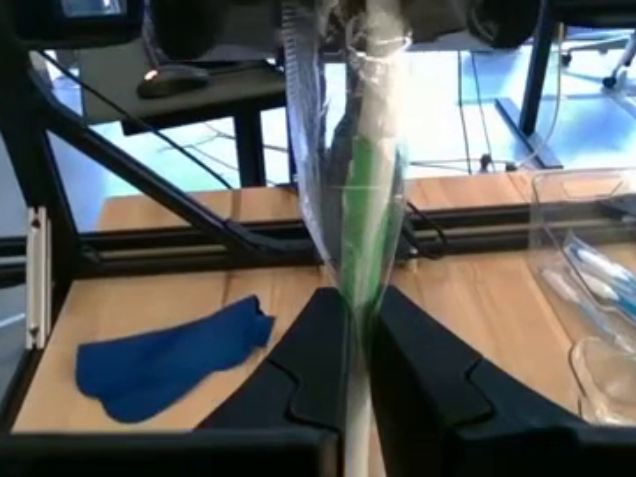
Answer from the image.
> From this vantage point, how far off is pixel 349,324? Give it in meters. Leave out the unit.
0.09
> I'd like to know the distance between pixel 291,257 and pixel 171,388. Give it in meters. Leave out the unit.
0.22
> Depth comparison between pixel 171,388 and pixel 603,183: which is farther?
pixel 603,183
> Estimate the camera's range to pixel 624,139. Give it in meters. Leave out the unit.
2.80
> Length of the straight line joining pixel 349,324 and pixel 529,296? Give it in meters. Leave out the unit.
0.61
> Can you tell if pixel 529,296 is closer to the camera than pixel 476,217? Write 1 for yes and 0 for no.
1
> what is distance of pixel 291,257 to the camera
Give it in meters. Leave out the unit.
0.70
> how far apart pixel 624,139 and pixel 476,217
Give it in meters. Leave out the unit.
2.46
